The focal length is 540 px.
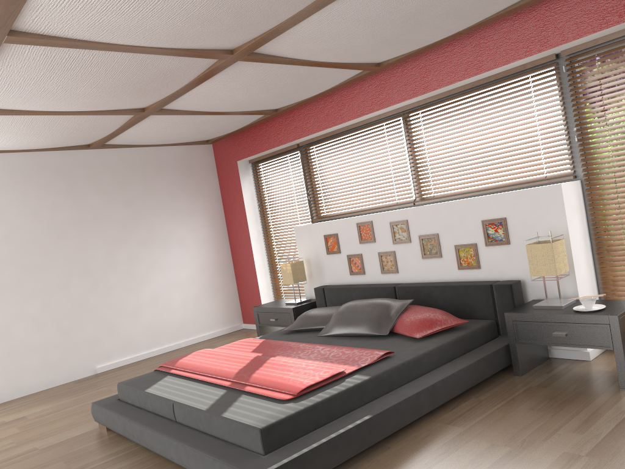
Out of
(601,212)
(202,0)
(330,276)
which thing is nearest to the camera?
(202,0)

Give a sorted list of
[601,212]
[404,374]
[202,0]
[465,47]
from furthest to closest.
1. [465,47]
2. [601,212]
3. [404,374]
4. [202,0]

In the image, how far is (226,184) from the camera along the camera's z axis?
6.88 metres

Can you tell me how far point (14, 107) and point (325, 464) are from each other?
10.4ft

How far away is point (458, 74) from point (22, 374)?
4.92 metres

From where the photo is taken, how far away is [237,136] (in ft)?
21.4

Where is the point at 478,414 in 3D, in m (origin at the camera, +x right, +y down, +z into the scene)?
(0.94, 1.02, 3.06)

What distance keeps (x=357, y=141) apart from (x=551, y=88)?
191 centimetres

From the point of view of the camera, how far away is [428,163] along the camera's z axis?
4.79 meters

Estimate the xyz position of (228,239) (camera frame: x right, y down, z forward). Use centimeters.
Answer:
(-109, 6, 702)

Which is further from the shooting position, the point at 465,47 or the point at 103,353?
the point at 103,353

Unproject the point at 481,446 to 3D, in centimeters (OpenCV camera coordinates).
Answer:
(83, 104, 267)

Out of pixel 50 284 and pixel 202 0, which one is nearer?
pixel 202 0

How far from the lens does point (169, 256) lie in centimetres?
648

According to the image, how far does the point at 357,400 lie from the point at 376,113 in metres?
2.87

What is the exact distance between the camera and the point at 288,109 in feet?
17.6

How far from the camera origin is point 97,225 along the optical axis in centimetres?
596

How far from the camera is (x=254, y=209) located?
22.1 ft

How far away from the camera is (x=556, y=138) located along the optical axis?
12.7 ft

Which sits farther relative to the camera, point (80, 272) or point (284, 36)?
point (80, 272)

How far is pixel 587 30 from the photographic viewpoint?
3.44 meters

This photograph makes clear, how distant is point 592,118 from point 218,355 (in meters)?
3.14

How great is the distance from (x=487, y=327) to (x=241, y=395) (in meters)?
1.81
